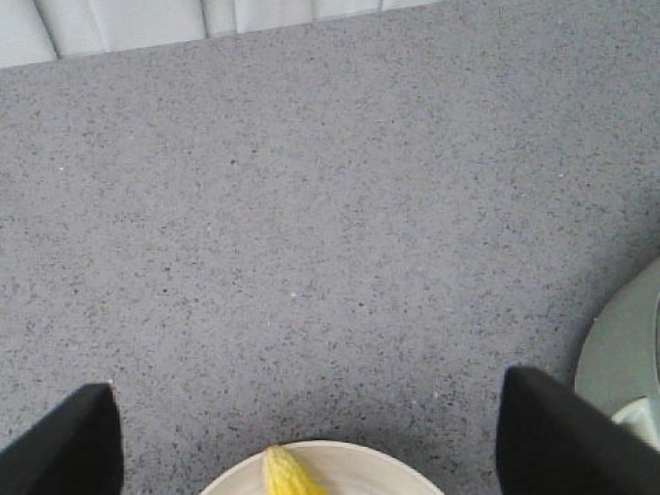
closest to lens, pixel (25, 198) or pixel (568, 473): pixel (568, 473)
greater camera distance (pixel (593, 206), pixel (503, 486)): pixel (593, 206)
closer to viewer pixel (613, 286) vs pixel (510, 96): pixel (613, 286)
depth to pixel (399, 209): 0.521m
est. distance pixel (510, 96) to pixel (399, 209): 0.147m
